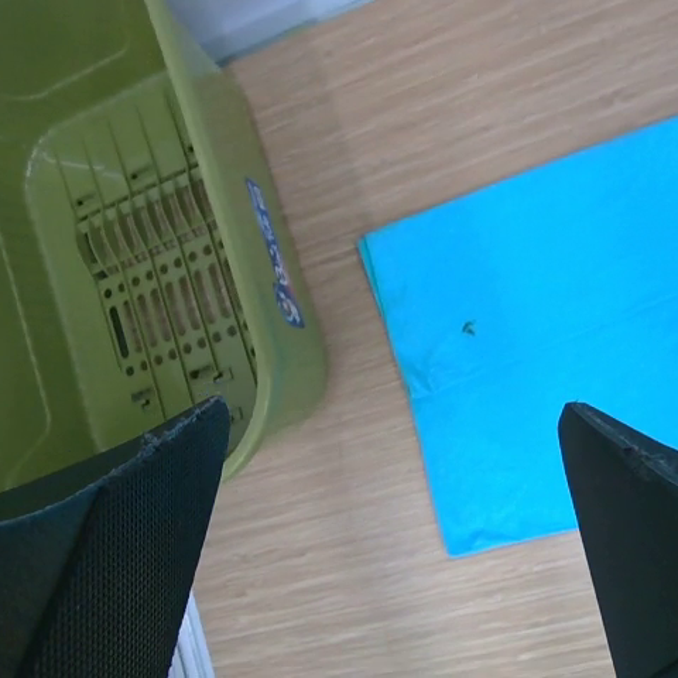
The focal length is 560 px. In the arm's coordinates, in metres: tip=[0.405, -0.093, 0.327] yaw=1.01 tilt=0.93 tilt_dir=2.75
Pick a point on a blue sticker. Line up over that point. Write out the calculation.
Blue sticker: at (286, 297)
Spot straight below the gripper: (485, 376)
Error right in the picture ≈ -0.138 m
Error up in the picture ≈ 0.058 m
Picture right, in the arm's axes = (cos(yaw), sin(yaw)) = (cos(1.01), sin(1.01)) = (0.532, 0.847)
Picture up, in the arm's axes = (-sin(yaw), cos(yaw)) = (-0.847, 0.532)
Move = error right · picture right + error up · picture up = -0.138 · (0.532, 0.847) + 0.058 · (-0.847, 0.532) = (-0.123, -0.086) m
Target = tip + move = (0.405, -0.093) + (-0.123, -0.086) = (0.282, -0.179) m
Distance to move = √((-0.123)² + (-0.086)²) = 0.150 m
Lined up before moving (within 0.02 m)? 0.150 ≥ 0.02, so no
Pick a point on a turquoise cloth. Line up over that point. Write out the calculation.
Turquoise cloth: at (661, 276)
Spot straight below the gripper: (485, 376)
Error right in the picture ≈ 0.137 m
Error up in the picture ≈ 0.079 m
Picture right, in the arm's axes = (cos(yaw), sin(yaw)) = (cos(1.01), sin(1.01)) = (0.532, 0.847)
Picture up, in the arm's axes = (-sin(yaw), cos(yaw)) = (-0.847, 0.532)
Move = error right · picture right + error up · picture up = 0.137 · (0.532, 0.847) + 0.079 · (-0.847, 0.532) = (0.006, 0.158) m
Target = tip + move = (0.405, -0.093) + (0.006, 0.158) = (0.411, 0.065) m
Distance to move = √(0.006² + 0.158²) = 0.158 m
Lined up before moving (within 0.02 m)? 0.158 ≥ 0.02, so no
